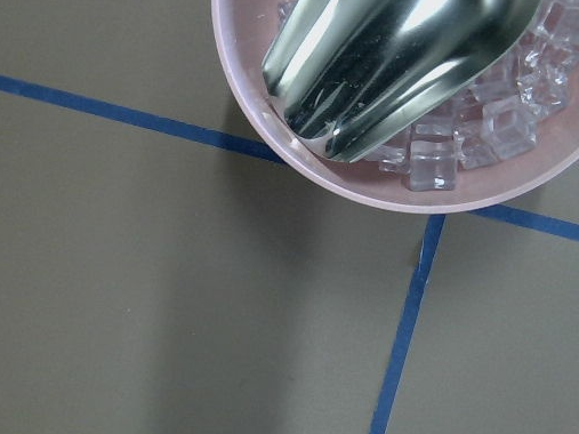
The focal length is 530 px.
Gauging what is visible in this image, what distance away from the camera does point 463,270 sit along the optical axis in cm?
33.4

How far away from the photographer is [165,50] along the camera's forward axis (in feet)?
1.16

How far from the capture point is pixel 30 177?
0.36 metres

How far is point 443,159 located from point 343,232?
8.4cm

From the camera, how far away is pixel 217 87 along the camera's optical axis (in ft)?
1.15

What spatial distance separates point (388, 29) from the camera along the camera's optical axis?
262 mm

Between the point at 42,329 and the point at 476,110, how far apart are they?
312mm

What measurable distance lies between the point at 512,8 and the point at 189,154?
209 mm

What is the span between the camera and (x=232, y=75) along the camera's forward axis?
254mm

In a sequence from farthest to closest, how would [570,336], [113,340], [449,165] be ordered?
[113,340], [570,336], [449,165]

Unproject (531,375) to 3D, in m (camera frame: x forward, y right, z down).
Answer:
(0.330, 0.155, 0.101)

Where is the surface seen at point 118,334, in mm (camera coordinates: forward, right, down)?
(359, -116, 79)

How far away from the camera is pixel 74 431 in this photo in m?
0.36

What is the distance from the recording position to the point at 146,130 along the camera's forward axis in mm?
356

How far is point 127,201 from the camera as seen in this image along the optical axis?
358 mm

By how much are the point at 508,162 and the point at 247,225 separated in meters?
0.17

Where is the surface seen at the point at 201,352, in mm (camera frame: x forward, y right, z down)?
(353, -59, 91)

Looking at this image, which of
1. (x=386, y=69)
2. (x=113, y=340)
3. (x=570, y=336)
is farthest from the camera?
(x=113, y=340)

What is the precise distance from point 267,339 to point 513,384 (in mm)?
161

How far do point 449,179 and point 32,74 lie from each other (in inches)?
11.11

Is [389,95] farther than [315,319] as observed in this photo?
No

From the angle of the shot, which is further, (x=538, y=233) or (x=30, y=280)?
(x=30, y=280)
